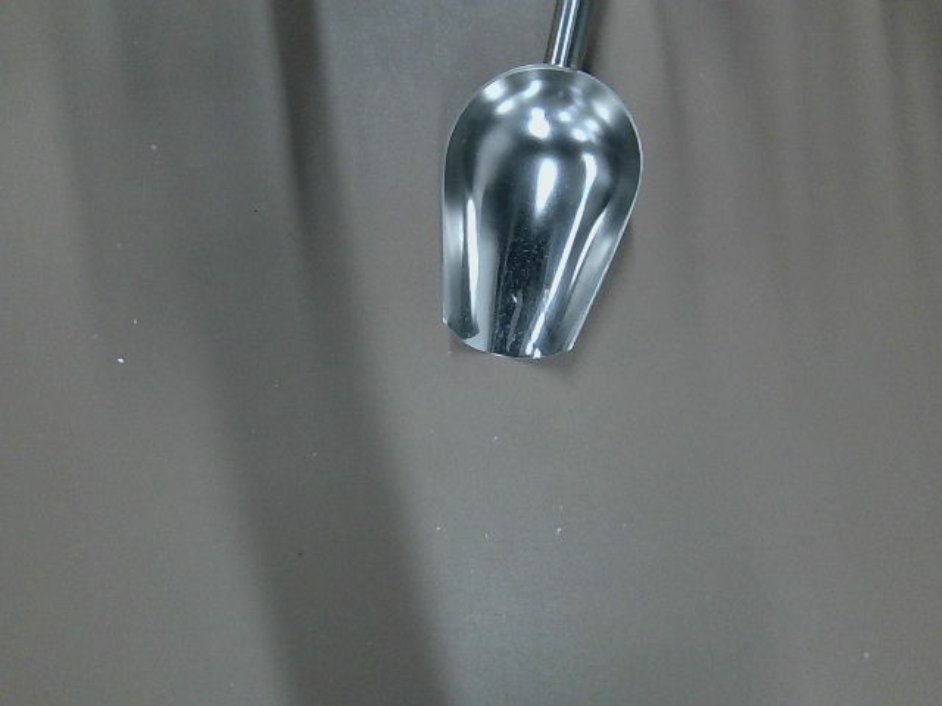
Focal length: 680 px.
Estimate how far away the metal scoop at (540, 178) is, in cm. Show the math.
Actual size ≈ 9.6 cm
Opposite edges: (443, 173), (639, 184)
Size in pixels = √((639 − 443)² + (184 − 173)²) = 196 px
Depth = focal length × actual size ÷ size in pixels = 680 × 9.6 ÷ 196 = 33.3 cm
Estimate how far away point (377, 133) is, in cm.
36.7
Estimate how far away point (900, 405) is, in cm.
37.5
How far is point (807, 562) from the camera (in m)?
0.38
